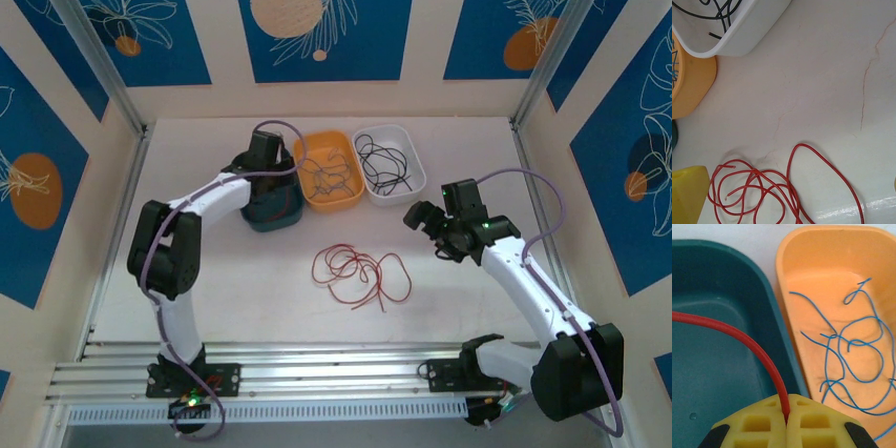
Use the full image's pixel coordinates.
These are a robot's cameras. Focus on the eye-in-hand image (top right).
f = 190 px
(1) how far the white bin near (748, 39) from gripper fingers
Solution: 7in.
